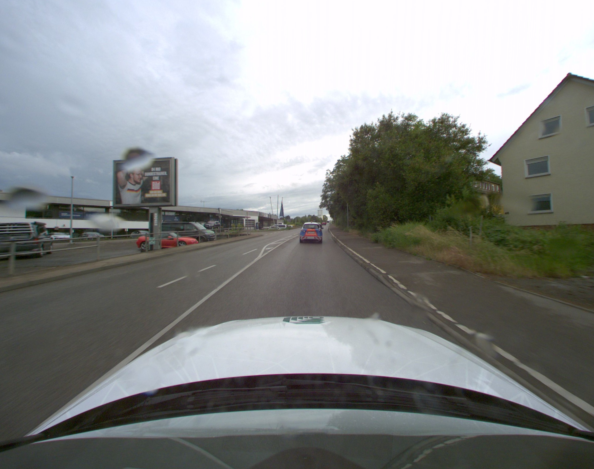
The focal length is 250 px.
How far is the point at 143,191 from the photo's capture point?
48.0 ft

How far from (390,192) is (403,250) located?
8.31m

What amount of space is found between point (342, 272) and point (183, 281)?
177 inches

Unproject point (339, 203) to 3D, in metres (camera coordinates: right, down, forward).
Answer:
(6.47, -4.61, 37.52)

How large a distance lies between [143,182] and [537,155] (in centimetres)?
2704

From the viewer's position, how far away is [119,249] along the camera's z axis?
19.0 m

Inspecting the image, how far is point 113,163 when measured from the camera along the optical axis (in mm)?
14803

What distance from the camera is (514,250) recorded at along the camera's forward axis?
7.40 m

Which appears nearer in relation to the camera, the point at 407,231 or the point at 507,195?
the point at 407,231

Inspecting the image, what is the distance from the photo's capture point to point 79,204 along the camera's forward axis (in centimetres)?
3789

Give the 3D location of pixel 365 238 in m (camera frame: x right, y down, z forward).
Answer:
(5.37, 0.31, 19.56)

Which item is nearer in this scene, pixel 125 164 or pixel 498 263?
pixel 498 263

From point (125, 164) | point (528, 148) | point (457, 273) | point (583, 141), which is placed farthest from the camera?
point (528, 148)

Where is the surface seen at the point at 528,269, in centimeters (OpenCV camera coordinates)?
(621, 92, 667)

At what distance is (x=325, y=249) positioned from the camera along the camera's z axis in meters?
14.5

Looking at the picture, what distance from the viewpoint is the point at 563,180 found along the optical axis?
55.3ft

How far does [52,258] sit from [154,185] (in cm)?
665

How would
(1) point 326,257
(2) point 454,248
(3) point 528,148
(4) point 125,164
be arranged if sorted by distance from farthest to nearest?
1. (3) point 528,148
2. (4) point 125,164
3. (1) point 326,257
4. (2) point 454,248

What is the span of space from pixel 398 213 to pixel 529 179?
405 inches

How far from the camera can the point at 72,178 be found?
2277cm

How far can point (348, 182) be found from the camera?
22037mm

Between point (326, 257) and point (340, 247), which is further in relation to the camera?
point (340, 247)

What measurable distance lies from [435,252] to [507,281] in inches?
126
